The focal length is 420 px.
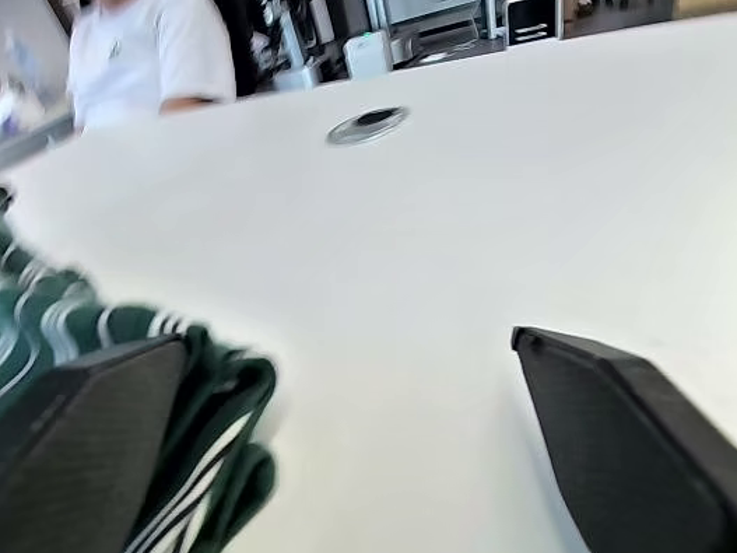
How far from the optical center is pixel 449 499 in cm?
9.9

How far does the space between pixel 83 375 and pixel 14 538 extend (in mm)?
23

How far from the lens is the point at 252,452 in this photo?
109mm

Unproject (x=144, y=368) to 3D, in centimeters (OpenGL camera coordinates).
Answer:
(-4.3, -1.8, -8.1)

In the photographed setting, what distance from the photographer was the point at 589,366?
7.2 cm

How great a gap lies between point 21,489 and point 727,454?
9.1 cm

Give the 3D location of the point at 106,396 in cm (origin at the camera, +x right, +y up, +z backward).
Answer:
(-4.3, -2.0, -6.9)

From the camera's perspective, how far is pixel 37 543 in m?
0.054

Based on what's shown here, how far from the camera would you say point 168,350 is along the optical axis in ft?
0.293

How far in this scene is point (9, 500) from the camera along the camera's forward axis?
0.050 m

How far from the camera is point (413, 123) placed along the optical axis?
13.29 inches

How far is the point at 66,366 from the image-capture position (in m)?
0.069

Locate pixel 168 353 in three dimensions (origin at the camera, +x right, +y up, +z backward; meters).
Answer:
(-0.043, -0.016, -0.090)

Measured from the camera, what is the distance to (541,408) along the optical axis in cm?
9.1
